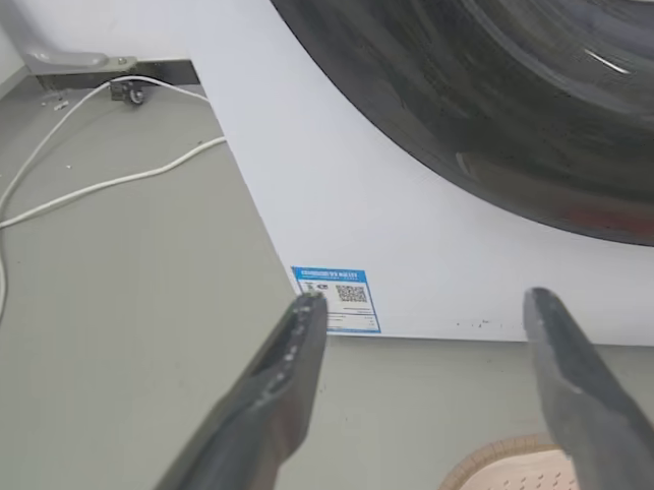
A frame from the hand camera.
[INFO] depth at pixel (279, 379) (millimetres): 88
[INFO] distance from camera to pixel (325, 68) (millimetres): 279
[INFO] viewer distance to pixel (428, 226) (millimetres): 393
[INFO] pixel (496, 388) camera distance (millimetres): 495
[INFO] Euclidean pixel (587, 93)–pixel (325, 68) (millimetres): 144
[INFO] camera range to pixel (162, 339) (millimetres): 661
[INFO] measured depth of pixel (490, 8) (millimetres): 246
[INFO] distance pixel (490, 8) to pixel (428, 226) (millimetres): 181
